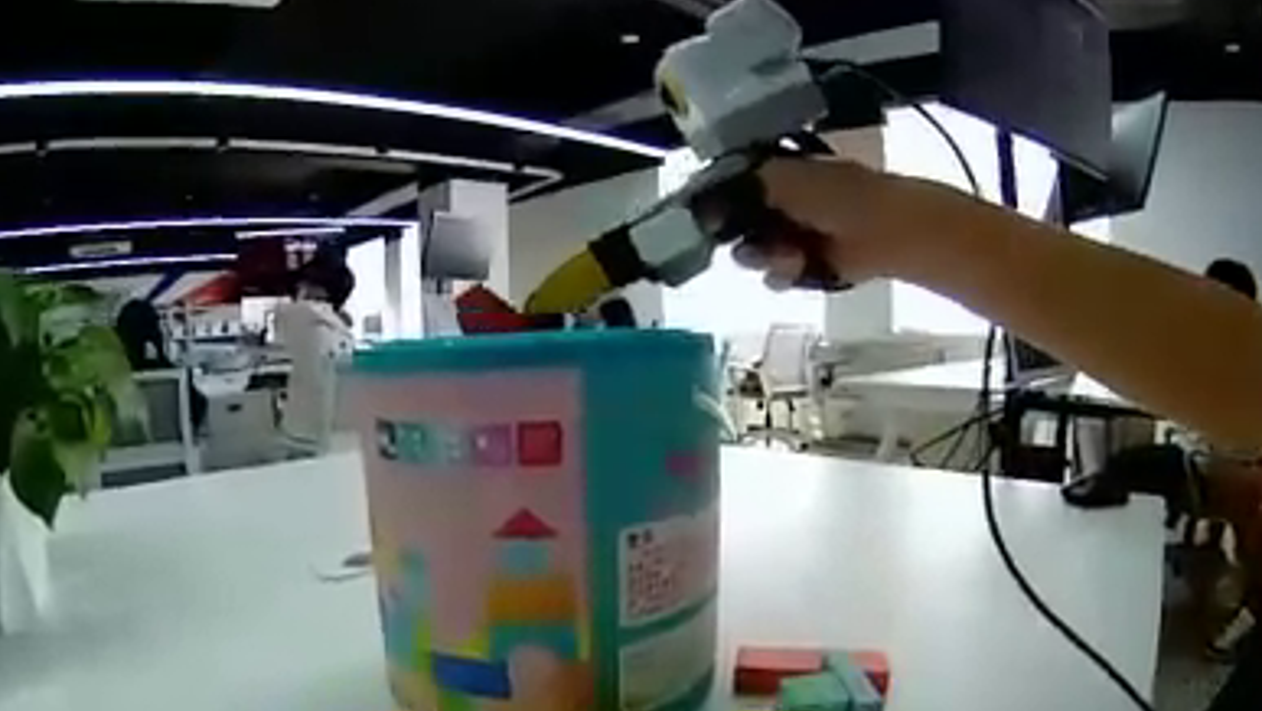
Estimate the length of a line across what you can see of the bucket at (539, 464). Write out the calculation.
Actual size ≈ 17.2 cm
Edge pixels: (374, 554), (716, 530)
Size in the image = sqrt((716 - 374)^2 + (554 - 530)^2) = 343 px
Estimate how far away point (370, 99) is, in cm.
401.5
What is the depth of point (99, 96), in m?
3.515
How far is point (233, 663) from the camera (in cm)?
40.3
